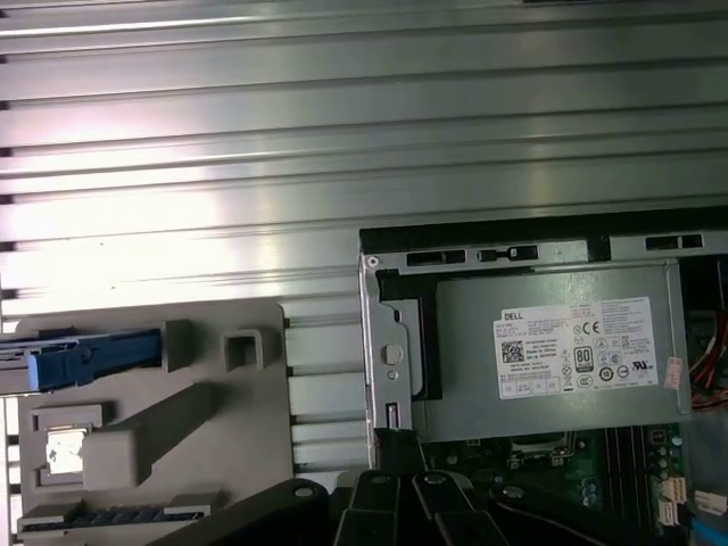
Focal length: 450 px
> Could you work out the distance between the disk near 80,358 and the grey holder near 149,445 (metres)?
0.059 m
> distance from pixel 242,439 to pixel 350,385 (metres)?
0.098 m
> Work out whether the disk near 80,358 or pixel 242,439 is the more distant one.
Pixel 242,439
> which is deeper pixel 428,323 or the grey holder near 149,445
The grey holder near 149,445
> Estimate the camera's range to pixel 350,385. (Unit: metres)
0.370 m
